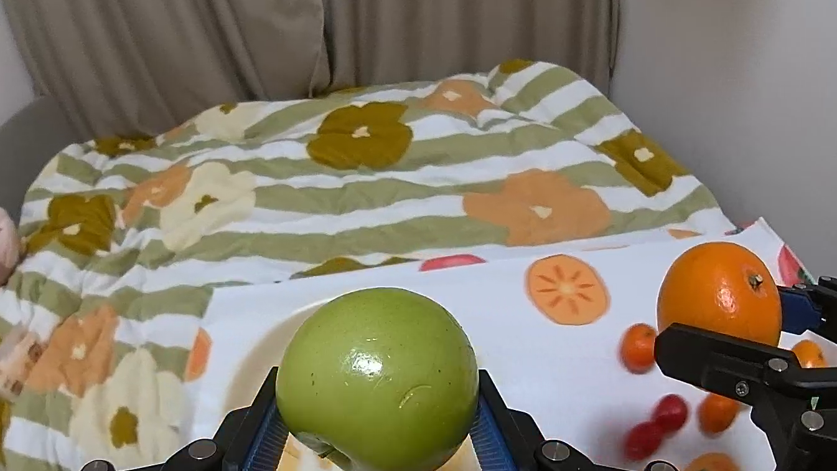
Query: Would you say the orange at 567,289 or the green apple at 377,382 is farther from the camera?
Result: the orange
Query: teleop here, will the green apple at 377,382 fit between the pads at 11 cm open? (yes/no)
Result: yes
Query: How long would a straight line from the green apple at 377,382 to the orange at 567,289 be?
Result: 30.1 cm
